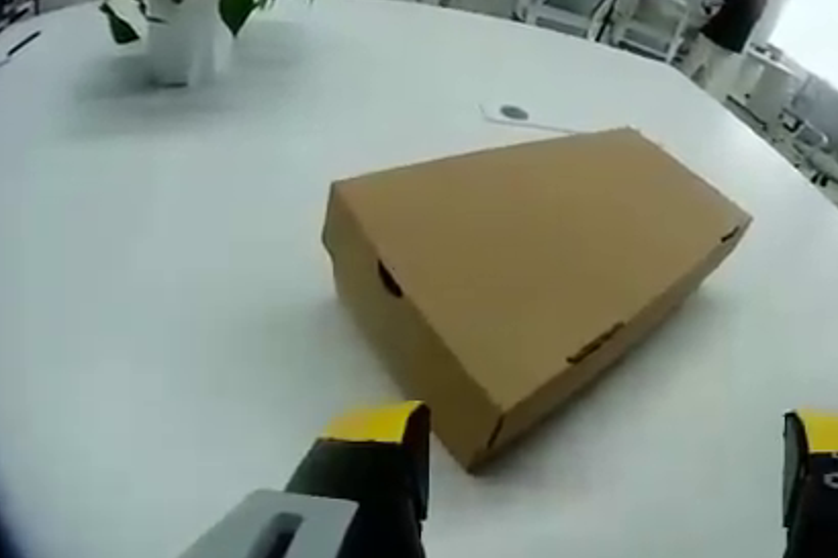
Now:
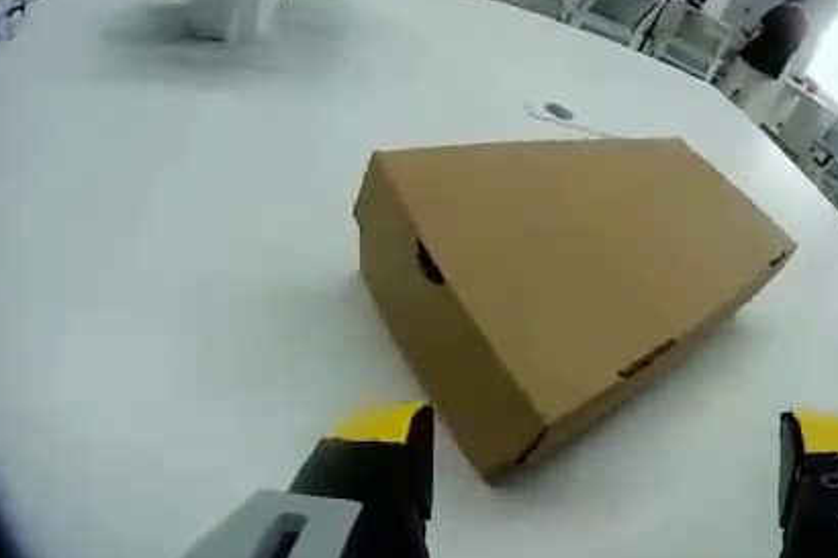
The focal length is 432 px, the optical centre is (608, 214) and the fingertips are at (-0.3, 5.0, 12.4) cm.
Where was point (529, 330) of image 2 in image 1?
[483, 327]
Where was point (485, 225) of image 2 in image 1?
[438, 237]
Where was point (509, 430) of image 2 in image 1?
[478, 422]
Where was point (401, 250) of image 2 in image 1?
[365, 269]
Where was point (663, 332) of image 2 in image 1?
[611, 317]
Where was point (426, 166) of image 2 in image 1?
[382, 190]
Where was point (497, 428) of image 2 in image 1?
[467, 421]
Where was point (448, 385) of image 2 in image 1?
[422, 384]
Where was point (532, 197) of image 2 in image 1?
[482, 205]
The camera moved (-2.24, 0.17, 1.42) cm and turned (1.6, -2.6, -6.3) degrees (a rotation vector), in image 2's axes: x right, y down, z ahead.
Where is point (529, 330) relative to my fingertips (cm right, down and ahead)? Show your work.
Match in image 1: (483, 327)
Lens distortion: too large to triangulate
Estimated depth ≈ 16.1 cm
Right of the camera ≈ -3.1 cm
Down from the camera ≈ 4.5 cm
Offset = (right, down, depth) - fingertips = (-3.1, 4.5, 16.1) - (-0.3, 5.0, 12.4) = (-2.8, -0.5, 3.7) cm
If I closed now, would that point be between the fingertips? no
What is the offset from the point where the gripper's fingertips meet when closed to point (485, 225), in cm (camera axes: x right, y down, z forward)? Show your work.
Match in image 1: (438, 237)
Lens distortion: too large to triangulate
Estimated depth ≈ 19.4 cm
Right of the camera ≈ -5.7 cm
Down from the camera ≈ 0.5 cm
Offset = (right, down, depth) - fingertips = (-5.7, 0.5, 19.4) - (-0.3, 5.0, 12.4) = (-5.4, -4.5, 7.0) cm
If I closed now, would that point be between the fingertips? no
